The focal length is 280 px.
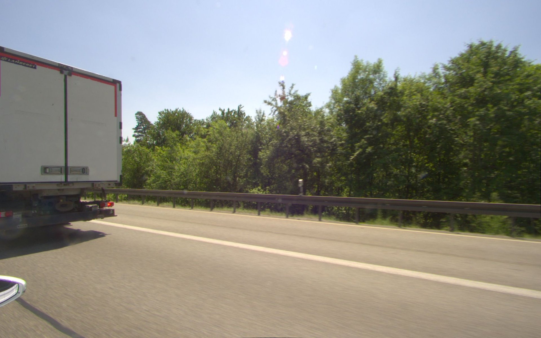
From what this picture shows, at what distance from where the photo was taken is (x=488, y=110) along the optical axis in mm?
12692

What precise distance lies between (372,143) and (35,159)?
14239mm

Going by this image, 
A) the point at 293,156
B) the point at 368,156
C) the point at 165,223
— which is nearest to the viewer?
the point at 165,223

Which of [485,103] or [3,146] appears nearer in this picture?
[3,146]

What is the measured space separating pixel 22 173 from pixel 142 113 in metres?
72.8

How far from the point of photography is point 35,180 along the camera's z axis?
5621mm

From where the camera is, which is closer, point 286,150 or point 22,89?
point 22,89

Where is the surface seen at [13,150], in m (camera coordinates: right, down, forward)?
(-4.97, -0.44, 5.34)

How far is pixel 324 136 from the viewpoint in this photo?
1620cm

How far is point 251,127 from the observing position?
23319 millimetres

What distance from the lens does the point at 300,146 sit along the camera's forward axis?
15.6 m

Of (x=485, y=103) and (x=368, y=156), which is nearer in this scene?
(x=485, y=103)

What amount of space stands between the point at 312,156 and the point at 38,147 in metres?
13.4

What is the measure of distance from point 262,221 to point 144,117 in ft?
236

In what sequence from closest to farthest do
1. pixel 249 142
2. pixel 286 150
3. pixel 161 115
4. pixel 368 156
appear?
pixel 368 156 < pixel 286 150 < pixel 249 142 < pixel 161 115

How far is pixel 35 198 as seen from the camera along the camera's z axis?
6.20 metres

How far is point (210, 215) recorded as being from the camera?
10.4m

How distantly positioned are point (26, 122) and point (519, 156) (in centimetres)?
1672

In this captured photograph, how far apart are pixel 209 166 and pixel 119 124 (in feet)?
59.6

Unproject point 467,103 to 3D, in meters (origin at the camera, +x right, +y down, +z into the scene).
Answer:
(8.91, -3.09, 12.57)

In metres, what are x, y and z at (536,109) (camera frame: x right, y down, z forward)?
(11.33, -2.66, 11.83)

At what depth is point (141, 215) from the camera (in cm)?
1068

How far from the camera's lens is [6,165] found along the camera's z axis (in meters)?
4.75
